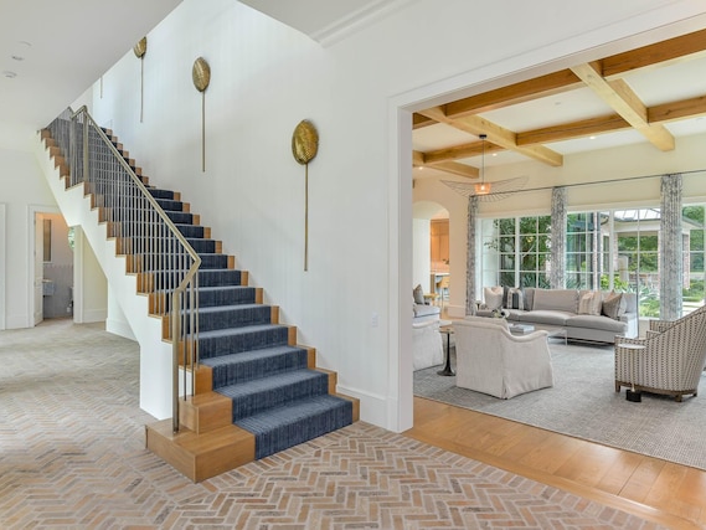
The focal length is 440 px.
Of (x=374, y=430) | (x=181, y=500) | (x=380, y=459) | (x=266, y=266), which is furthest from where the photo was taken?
(x=266, y=266)

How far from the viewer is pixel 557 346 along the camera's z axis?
7271 millimetres

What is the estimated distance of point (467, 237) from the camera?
1065cm

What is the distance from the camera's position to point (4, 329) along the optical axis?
8505 mm

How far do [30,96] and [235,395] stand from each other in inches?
214

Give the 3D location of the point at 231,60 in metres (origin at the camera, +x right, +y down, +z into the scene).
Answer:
(-1.59, -2.67, 5.67)

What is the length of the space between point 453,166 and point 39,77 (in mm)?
7746

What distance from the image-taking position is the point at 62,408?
13.6ft

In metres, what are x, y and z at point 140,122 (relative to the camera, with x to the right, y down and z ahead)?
(-3.80, -2.56, 7.79)

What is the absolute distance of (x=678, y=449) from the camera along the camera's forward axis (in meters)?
3.31

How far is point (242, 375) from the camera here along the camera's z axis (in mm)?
3850

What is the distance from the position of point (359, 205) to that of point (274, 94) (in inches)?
75.5

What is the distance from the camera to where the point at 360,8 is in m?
3.71

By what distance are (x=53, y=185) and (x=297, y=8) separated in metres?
5.88

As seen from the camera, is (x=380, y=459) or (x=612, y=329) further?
(x=612, y=329)

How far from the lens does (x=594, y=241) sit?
895 cm

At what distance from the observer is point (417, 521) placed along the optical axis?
2.43m

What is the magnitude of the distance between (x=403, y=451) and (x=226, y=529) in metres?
1.43

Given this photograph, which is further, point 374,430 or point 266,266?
point 266,266

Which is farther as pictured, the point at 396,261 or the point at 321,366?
the point at 321,366

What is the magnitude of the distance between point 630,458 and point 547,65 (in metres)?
2.83

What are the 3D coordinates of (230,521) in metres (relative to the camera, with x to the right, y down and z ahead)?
(-0.69, 1.43, 2.43)

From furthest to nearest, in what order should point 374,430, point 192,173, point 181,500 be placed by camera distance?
point 192,173 > point 374,430 > point 181,500
